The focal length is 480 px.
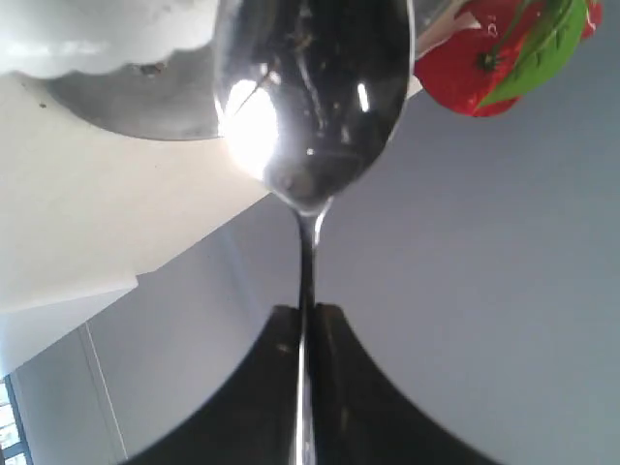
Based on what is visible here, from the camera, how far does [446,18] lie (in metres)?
0.390

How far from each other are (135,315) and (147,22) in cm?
122.5

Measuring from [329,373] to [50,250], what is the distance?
0.502m

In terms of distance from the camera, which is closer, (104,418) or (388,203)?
(388,203)

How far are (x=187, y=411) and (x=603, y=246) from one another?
964 mm

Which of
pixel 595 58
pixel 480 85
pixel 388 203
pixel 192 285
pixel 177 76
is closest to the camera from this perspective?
pixel 177 76

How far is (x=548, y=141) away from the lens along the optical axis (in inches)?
27.39

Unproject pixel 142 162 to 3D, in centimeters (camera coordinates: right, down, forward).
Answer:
(-13.9, -4.4, 40.0)

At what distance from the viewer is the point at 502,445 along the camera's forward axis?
29.79 inches

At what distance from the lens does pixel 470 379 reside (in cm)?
78.2

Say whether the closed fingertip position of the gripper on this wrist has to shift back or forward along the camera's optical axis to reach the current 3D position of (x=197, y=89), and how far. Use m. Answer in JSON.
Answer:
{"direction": "forward", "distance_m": 0.196}

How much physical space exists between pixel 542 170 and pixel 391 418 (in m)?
0.720

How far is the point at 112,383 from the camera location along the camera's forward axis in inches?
52.59

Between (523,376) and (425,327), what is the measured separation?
0.531ft

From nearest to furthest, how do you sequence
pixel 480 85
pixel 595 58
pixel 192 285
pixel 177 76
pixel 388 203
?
pixel 177 76
pixel 480 85
pixel 595 58
pixel 388 203
pixel 192 285

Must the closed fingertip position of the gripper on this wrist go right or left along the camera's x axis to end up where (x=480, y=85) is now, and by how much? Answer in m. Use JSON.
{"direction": "right", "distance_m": 0.136}

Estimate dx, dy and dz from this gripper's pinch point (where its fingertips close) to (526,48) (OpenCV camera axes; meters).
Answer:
(0.159, -0.153, 0.230)

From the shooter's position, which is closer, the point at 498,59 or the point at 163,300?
the point at 498,59

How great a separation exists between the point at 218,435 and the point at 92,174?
14.25 inches

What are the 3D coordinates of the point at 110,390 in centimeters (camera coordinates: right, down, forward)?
(-55.3, 49.2, 134.5)

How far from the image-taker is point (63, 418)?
1.510m

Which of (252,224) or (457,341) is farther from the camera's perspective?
(252,224)

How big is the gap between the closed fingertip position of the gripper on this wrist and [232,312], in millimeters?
963

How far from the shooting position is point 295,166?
0.376ft

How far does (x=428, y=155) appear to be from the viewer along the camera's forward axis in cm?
79.3

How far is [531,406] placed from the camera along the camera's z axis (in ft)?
2.398

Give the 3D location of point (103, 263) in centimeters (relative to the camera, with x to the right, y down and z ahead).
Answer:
(-26.7, 6.3, 62.4)
